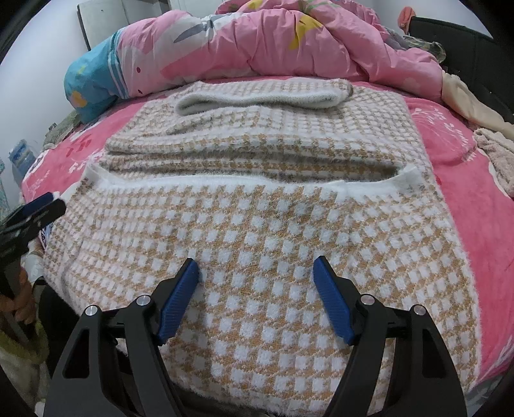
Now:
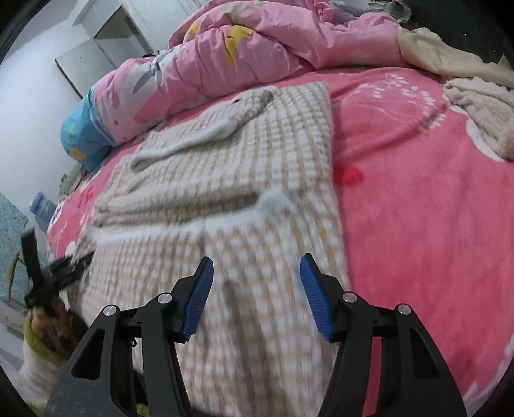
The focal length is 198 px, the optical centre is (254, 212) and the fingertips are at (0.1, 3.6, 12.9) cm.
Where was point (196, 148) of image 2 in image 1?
[285, 107]
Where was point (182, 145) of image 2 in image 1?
[270, 98]
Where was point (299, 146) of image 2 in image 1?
[408, 140]
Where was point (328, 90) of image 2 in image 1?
[405, 103]
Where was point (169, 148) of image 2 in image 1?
[247, 96]
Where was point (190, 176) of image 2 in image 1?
[293, 129]
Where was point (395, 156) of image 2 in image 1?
[453, 173]
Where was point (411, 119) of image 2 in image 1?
[457, 149]
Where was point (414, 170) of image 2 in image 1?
[467, 187]
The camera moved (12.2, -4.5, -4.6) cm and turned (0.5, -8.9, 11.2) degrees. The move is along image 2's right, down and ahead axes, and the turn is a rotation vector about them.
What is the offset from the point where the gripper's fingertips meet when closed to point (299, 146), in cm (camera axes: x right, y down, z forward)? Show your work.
In image 1: (408, 140)
Lens distortion: too large to triangulate
Estimated depth ≈ 17.0 cm
Right of the camera ≈ 4.1 cm
Down from the camera ≈ -6.0 cm
Offset = (right, down, depth) − fingertips = (4.1, -6.0, 17.0) − (0.1, 3.6, 12.9) = (4.0, -9.6, 4.1) cm
Between the fingers? no
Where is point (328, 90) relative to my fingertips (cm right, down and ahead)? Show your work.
In image 1: (405, 103)
Lens distortion: too large to triangulate
Estimated depth ≈ 21.2 cm
Right of the camera ≈ 9.8 cm
Down from the camera ≈ -16.2 cm
Offset = (right, down, depth) − fingertips = (9.8, -16.2, 21.2) − (0.1, 3.6, 12.9) = (9.7, -19.8, 8.3) cm
Between the fingers? no
